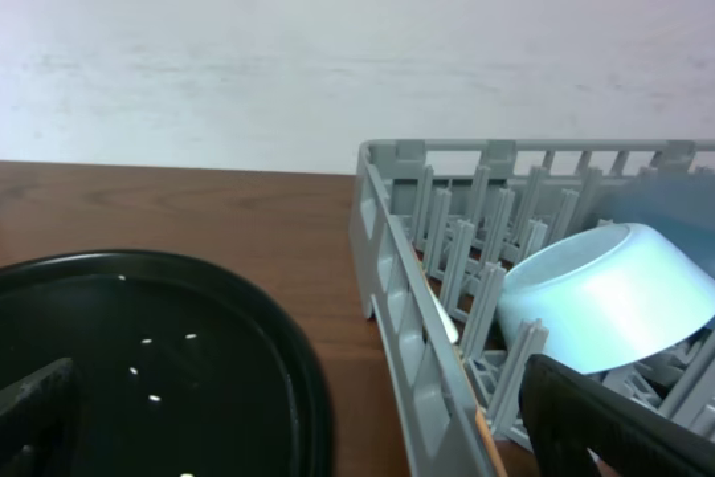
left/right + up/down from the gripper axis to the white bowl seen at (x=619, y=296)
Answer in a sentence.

Move 6.4 in right and 1.9 in down.

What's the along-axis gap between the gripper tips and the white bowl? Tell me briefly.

Looks like 4.6 in.

